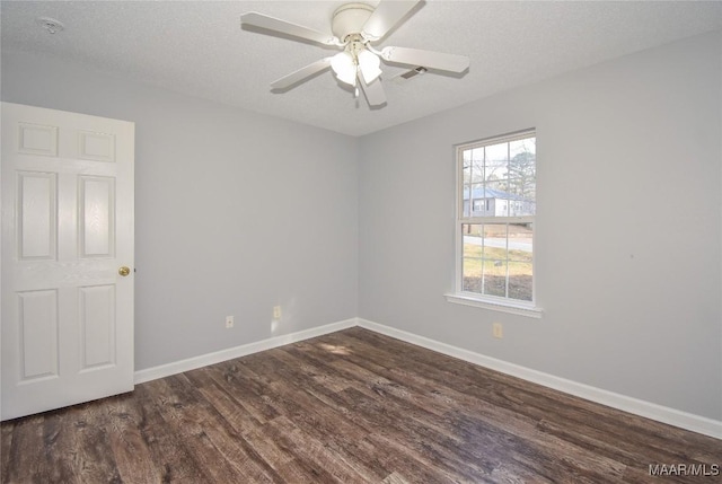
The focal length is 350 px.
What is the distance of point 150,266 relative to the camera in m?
2.97

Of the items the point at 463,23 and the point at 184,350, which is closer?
the point at 463,23

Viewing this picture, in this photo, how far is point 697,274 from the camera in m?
2.20

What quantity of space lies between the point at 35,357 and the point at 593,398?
395 centimetres

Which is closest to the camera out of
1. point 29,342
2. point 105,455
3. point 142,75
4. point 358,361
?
point 105,455

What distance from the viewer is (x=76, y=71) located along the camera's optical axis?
2.61 metres

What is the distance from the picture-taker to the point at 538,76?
109 inches

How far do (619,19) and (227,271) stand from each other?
351 centimetres

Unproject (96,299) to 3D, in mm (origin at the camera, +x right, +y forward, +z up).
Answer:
(-1947, 2568, -424)

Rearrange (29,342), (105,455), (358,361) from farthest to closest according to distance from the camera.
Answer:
(358,361)
(29,342)
(105,455)

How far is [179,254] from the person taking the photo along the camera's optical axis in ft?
10.3

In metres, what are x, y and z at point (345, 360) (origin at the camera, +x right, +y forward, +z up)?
(-0.15, 3.38, -1.15)

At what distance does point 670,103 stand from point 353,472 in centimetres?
299

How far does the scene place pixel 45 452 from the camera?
1.98 m

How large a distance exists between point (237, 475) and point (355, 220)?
317cm

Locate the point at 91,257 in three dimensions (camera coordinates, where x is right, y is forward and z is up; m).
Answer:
(-1.97, 2.55, -0.12)

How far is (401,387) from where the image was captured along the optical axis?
2.81 meters

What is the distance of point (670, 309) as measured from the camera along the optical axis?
2303mm

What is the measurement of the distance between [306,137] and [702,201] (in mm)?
3439

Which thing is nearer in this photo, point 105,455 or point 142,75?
point 105,455

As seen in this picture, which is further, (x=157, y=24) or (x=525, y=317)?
(x=525, y=317)

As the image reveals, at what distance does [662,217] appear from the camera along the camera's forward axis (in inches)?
91.2

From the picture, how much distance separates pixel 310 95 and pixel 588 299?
112 inches
